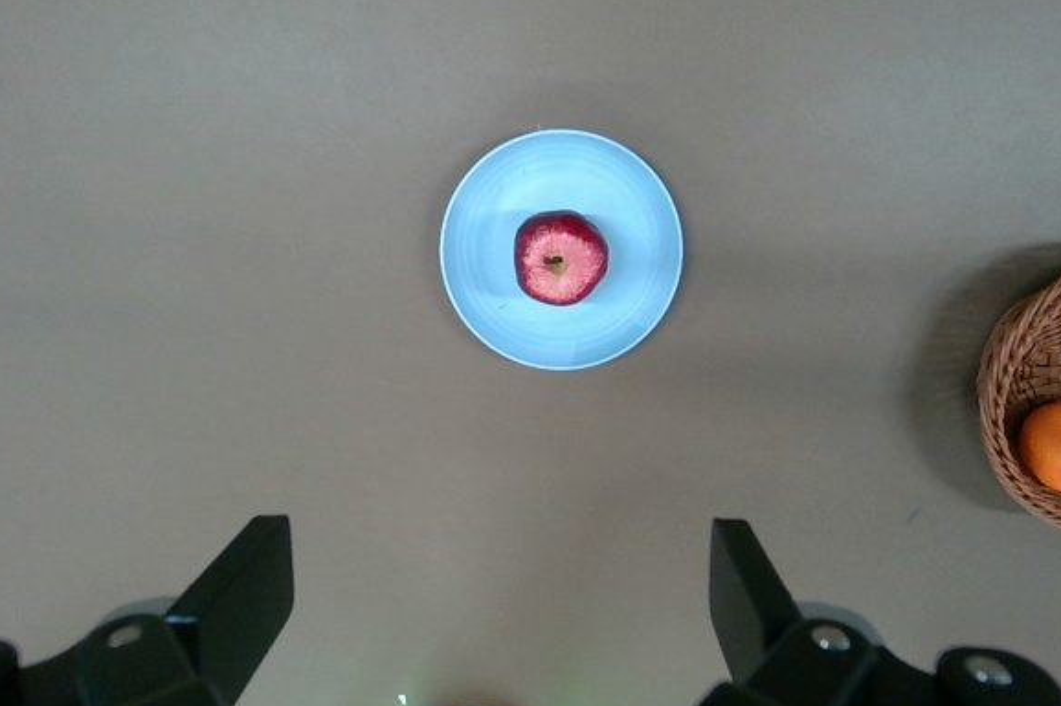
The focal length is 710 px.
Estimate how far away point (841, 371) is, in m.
0.62
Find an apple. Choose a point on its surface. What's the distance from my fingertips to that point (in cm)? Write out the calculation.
Where the fingertips would meet: at (500, 560), depth ≈ 16.4 cm
Apple: at (562, 252), depth ≈ 52.5 cm
Forward = object depth - fingertip depth = 52.5 - 16.4 = 36.1 cm
Right of the fingertips ≈ 2.3 cm
Down from the fingertips ≈ -9.2 cm
Straight-line distance = sqrt(forward^2 + right^2 + down^2) = sqrt(36.1^2 + 2.3^2 + (-9.2)^2) = 37.3 cm
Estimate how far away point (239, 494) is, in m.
0.66
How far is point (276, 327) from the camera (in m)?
0.63
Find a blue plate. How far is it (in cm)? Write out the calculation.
Position in the image: (558, 169)
Opposite edges: (441, 250), (681, 250)
Size in the image = 681 - 441 = 240 px
Real size ≈ 19.8 cm
Distance = focal length * real size / size in the image = 710 * 19.8 / 240 = 58.6 cm
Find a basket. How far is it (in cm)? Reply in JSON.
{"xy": [1056, 347], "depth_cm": 59.7}
